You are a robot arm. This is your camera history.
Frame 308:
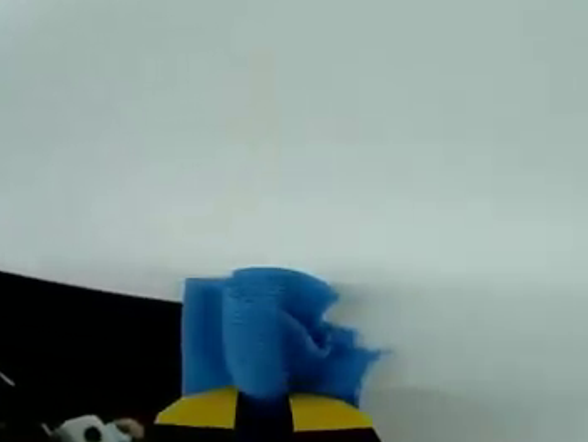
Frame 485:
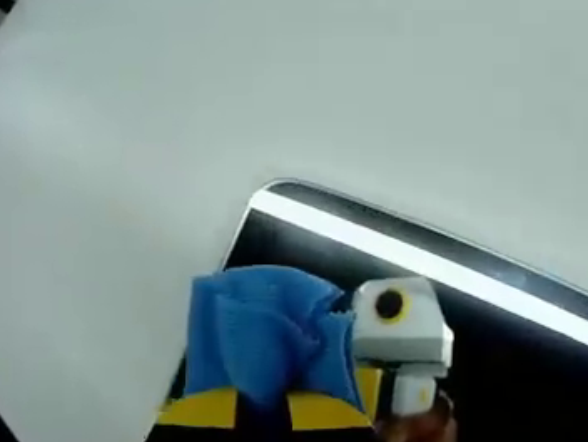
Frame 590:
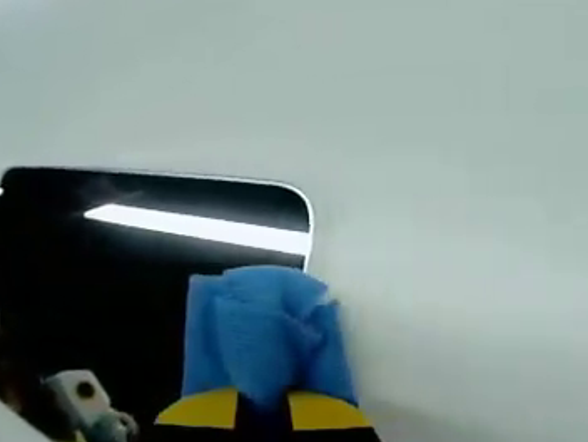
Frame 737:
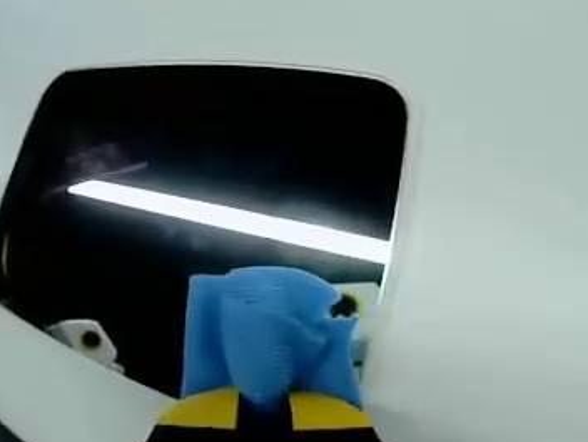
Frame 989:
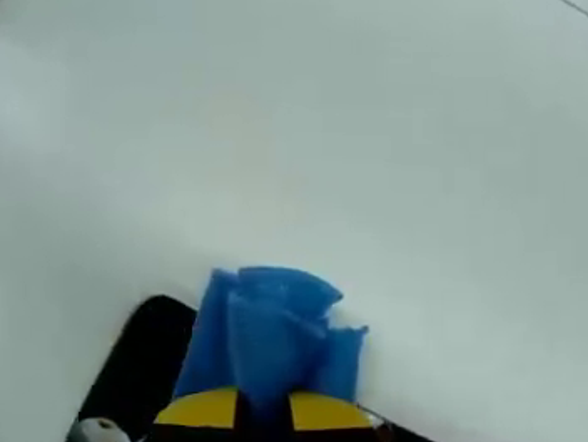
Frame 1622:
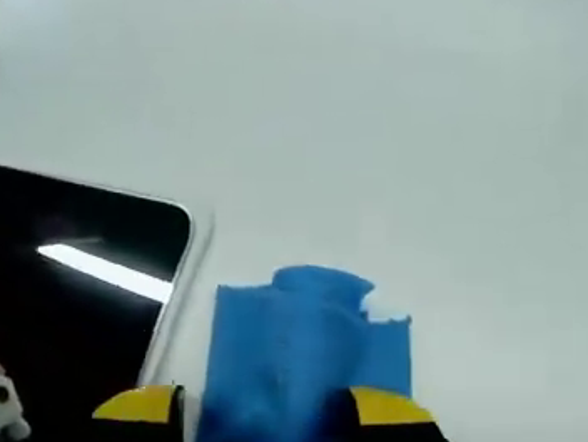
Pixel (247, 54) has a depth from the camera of 223 mm.
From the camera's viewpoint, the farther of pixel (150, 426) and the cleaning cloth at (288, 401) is the cleaning cloth at (288, 401).
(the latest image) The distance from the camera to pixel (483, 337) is 133 mm.
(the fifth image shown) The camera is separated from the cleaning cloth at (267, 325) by 100 mm.
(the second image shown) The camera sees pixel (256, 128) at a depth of 162 mm.
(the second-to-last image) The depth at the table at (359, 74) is 175 mm.
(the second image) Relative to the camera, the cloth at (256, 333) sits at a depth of 101 mm.
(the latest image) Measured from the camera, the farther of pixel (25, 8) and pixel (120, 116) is pixel (25, 8).
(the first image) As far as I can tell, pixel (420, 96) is 139 mm from the camera.
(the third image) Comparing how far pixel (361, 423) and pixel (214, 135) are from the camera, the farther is pixel (214, 135).
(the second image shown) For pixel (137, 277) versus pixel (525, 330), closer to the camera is pixel (525, 330).
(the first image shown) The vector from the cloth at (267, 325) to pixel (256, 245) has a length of 46 mm.
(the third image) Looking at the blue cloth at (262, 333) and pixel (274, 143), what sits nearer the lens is the blue cloth at (262, 333).
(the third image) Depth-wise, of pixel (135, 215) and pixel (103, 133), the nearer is pixel (135, 215).
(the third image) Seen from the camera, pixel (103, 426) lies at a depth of 133 mm.
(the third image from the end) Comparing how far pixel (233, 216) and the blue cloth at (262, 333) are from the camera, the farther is pixel (233, 216).
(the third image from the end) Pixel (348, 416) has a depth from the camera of 88 mm.
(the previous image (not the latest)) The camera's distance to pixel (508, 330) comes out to 129 mm.
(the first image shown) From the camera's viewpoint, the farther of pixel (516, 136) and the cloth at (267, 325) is pixel (516, 136).
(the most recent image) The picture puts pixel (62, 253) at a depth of 153 mm.
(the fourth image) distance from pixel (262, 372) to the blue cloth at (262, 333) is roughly 12 mm
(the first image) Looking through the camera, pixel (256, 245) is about 140 mm away.
